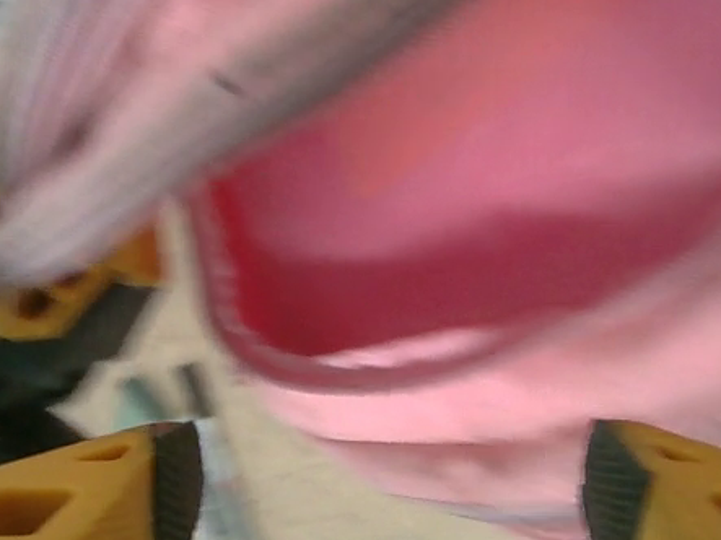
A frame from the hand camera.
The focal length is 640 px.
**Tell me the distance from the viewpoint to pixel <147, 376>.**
55.8 centimeters

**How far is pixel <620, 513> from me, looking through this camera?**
8.3 centimeters

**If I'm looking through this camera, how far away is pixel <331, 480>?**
38.8 centimeters

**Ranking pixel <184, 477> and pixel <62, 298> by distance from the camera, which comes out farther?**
Pixel <62, 298>

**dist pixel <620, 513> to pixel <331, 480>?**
32.3 centimeters

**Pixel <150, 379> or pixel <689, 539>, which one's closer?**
Pixel <689, 539>

